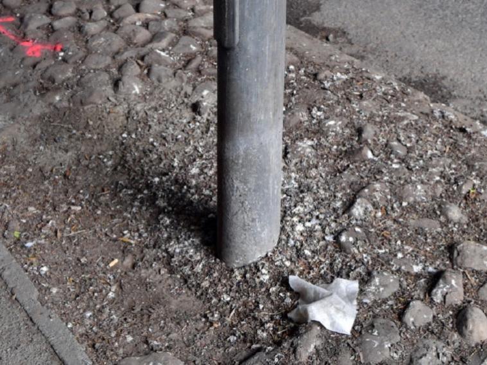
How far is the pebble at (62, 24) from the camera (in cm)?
534.0
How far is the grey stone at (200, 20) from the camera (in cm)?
539.8
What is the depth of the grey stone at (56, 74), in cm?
483.2
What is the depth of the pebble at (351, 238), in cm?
360.4
